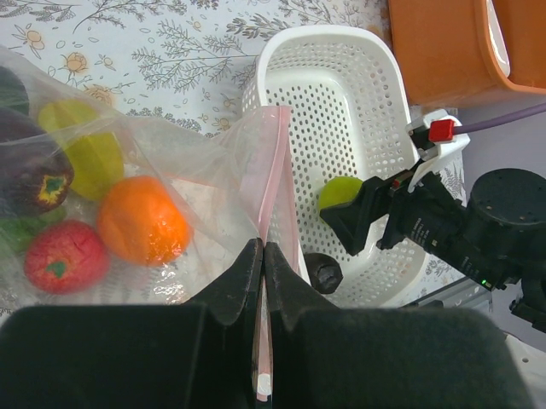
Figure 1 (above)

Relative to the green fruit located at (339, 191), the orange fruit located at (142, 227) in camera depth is closer.
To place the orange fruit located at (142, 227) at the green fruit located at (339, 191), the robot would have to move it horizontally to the right in the image.
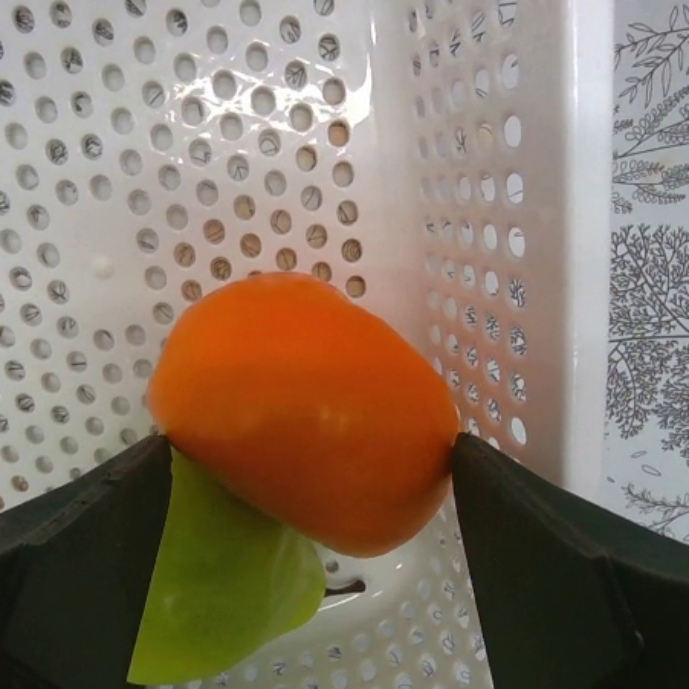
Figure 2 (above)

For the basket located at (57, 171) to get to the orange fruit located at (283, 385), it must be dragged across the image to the right.
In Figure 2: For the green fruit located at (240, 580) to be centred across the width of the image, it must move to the right.
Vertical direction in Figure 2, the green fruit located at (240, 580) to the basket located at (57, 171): up.
